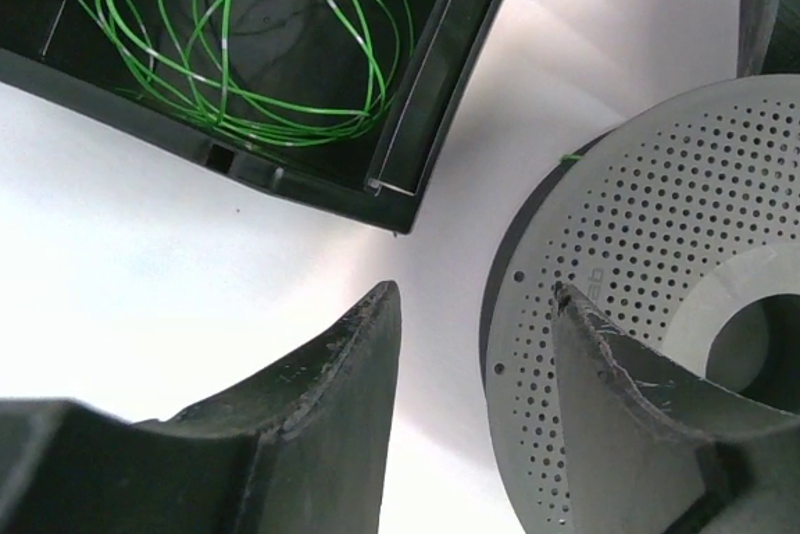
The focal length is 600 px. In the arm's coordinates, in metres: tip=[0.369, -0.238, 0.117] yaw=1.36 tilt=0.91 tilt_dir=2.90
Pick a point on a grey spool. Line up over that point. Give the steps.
Grey spool: pixel (788, 195)
Where the gripper would land: (468, 272)
Offset right in the picture ≈ 0.104 m
Offset up in the picture ≈ 0.027 m
Picture right, in the arm's axes = (cos(yaw), sin(yaw)) = (cos(1.36), sin(1.36)) = (0.209, 0.978)
Picture up, in the arm's axes = (-sin(yaw), cos(yaw)) = (-0.978, 0.209)
Move = offset right × picture right + offset up × picture up = 0.104 × (0.209, 0.978) + 0.027 × (-0.978, 0.209) = (-0.005, 0.107) m
Goal = tip + move = (0.369, -0.238) + (-0.005, 0.107) = (0.364, -0.131) m
Length of the move = √((-0.005)² + 0.107²) = 0.107 m
Lined up before moving (within 0.02 m)? 0.107 ≥ 0.02, so no
